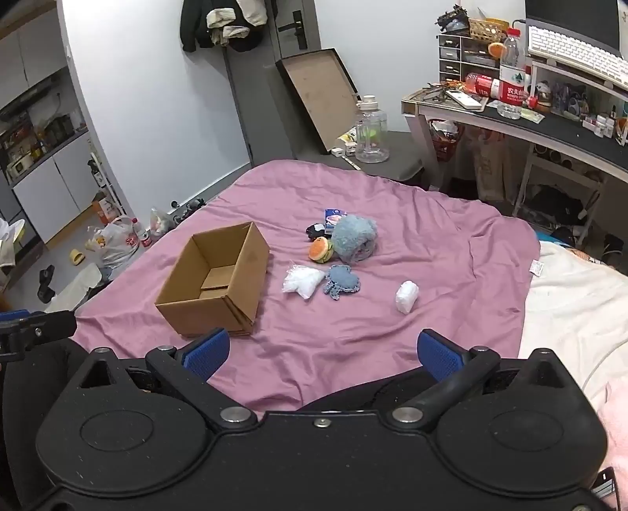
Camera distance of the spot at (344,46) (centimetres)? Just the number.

101.6

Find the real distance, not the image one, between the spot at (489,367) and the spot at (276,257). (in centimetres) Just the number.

53.9

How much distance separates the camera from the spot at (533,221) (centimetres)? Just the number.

80.5

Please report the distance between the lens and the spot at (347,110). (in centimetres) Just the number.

110.6

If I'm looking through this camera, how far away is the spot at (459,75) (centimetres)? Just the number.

71.0

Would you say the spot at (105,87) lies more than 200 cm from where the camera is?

No

